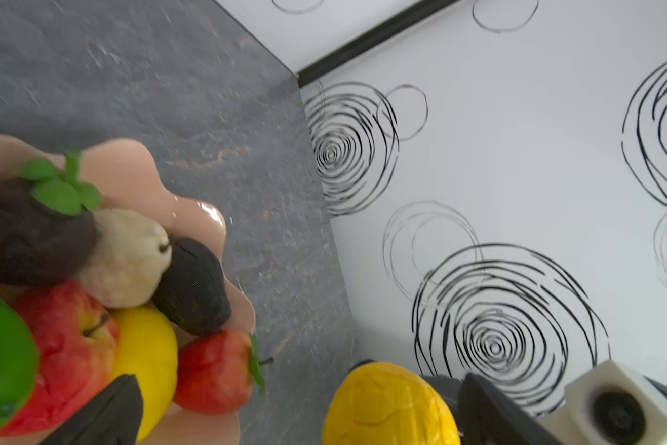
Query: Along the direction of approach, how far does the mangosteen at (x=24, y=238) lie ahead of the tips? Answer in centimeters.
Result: The mangosteen at (x=24, y=238) is 8.3 centimeters ahead.
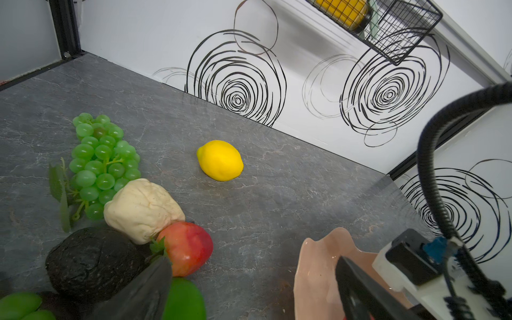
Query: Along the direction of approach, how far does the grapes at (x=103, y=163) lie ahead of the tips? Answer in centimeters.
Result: The grapes at (x=103, y=163) is 15.0 centimeters ahead.
